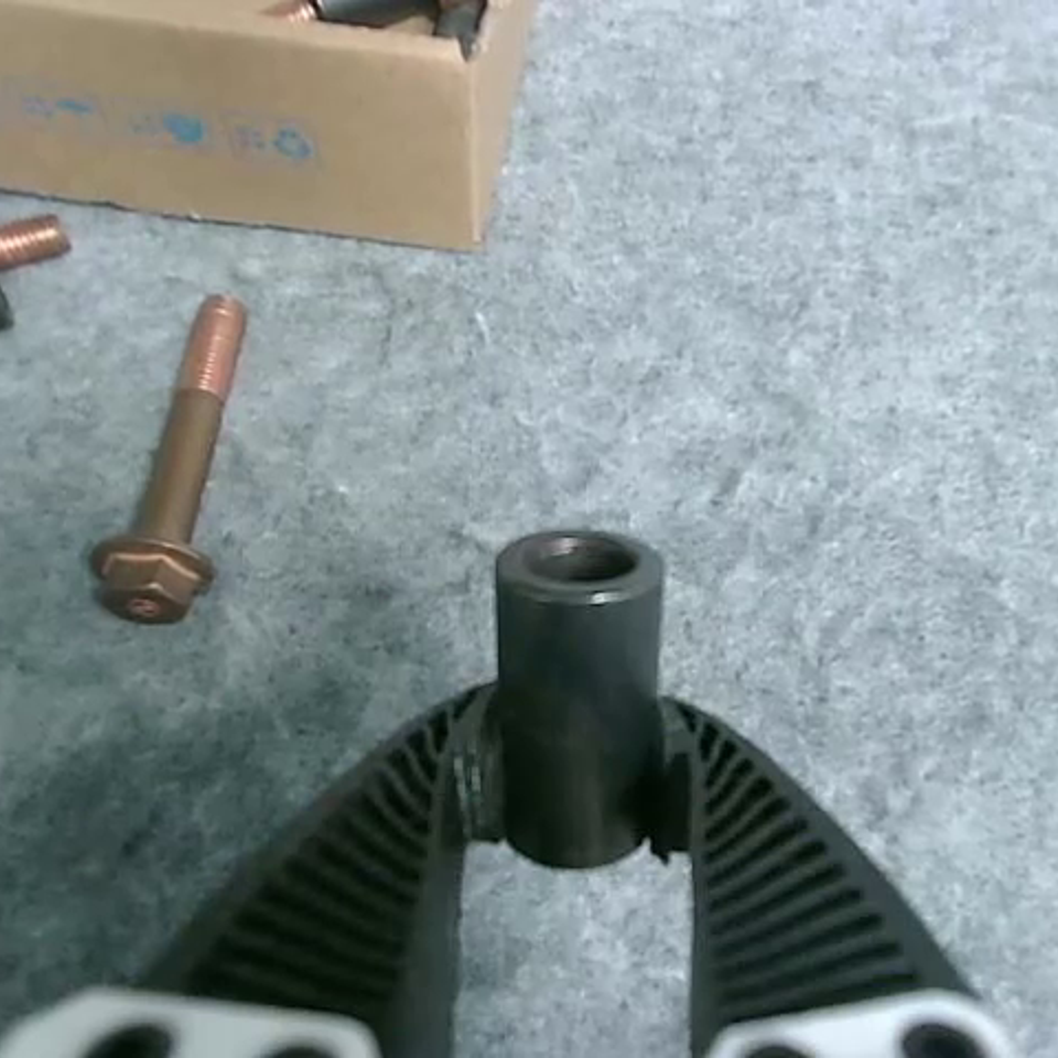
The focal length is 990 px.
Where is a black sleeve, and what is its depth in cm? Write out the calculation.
Location: (578, 640)
Opposite edges: (579, 530), (579, 867)
Span in pixels = 867 - 530 = 337 px
Real span ~ 4.1 cm
Depth = focal length * real span / span in pixels = 990 * 4.1 / 337 = 12.0 cm
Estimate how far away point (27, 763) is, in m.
0.167
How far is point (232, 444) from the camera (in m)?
0.201
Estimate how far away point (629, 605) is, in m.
0.111
